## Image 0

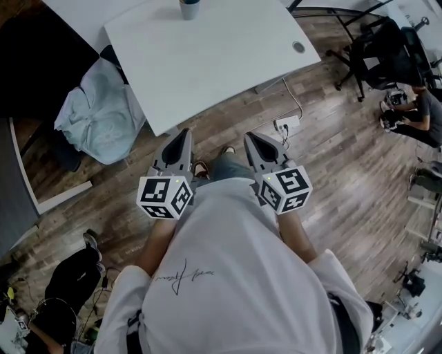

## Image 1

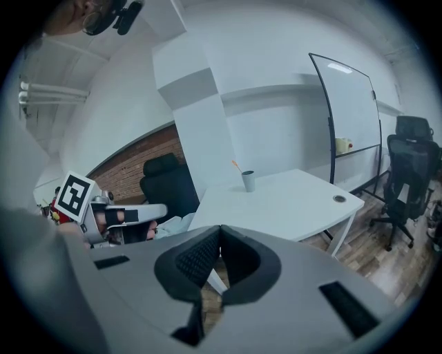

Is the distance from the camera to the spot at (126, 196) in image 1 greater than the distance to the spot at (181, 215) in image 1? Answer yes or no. yes
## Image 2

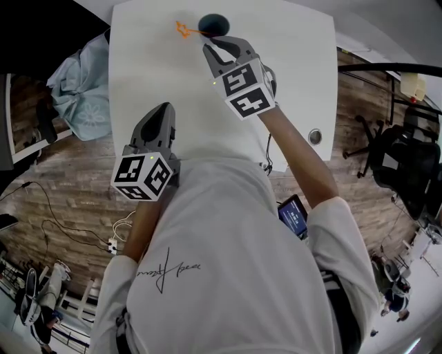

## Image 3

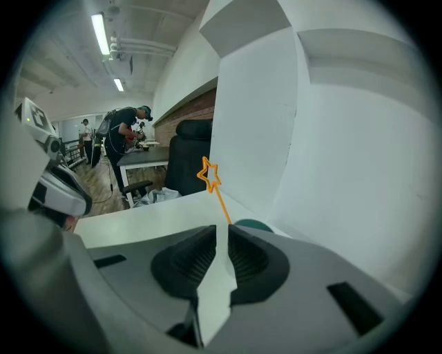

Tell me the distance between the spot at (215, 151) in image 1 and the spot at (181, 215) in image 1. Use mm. 663 mm
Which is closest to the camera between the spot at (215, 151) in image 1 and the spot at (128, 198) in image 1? the spot at (215, 151) in image 1
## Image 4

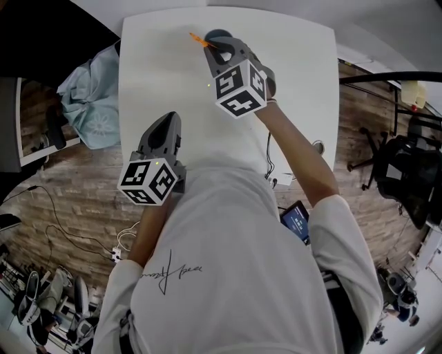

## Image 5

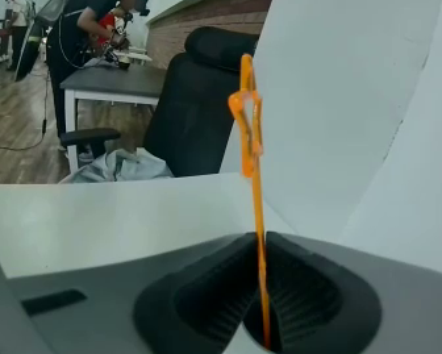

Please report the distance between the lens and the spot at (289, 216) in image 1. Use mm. 348 mm
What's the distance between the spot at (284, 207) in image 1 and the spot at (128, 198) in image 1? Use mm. 1818 mm
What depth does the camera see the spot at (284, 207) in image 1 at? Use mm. 401 mm
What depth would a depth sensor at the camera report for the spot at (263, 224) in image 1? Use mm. 353 mm
